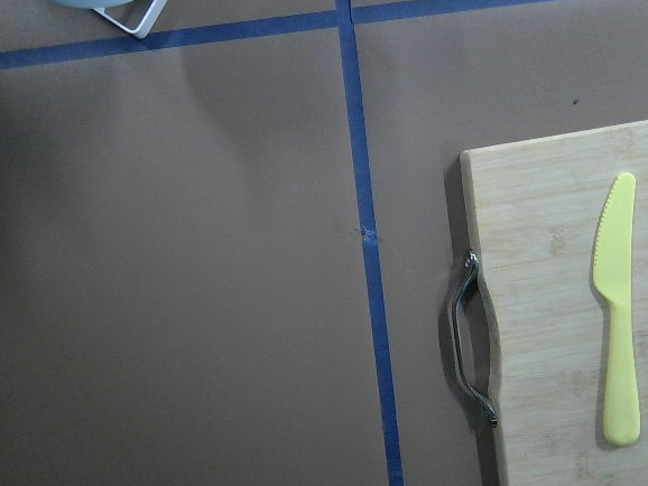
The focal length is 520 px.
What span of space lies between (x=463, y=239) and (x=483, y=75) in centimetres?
10.1

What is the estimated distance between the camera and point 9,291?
31.8cm

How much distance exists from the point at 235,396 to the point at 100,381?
0.283 feet

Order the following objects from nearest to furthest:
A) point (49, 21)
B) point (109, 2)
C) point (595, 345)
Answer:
point (109, 2) → point (49, 21) → point (595, 345)

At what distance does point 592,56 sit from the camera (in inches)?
12.58

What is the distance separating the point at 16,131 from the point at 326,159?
0.616 feet

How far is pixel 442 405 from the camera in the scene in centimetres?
34.1

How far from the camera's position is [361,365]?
0.335 meters

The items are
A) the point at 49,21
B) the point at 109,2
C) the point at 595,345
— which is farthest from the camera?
the point at 595,345

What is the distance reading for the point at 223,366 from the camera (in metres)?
0.331

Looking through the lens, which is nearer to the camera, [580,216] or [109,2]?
[109,2]

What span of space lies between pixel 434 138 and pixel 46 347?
0.275 m

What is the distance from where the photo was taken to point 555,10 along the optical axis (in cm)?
31.6

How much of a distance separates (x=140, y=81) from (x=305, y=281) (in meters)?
0.157

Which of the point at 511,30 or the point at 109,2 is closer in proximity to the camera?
the point at 109,2

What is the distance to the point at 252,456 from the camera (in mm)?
339

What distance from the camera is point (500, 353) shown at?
0.325m

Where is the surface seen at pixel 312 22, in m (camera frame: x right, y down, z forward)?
(-0.007, -0.132, 0.310)

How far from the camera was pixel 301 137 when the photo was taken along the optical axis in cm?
31.7

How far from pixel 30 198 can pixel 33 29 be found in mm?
100

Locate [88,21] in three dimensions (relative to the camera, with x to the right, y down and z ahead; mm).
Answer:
(-139, -131, 302)

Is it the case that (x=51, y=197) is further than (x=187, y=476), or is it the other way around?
(x=187, y=476)

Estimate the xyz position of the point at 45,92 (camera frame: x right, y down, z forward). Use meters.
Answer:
(-0.166, -0.090, 0.306)
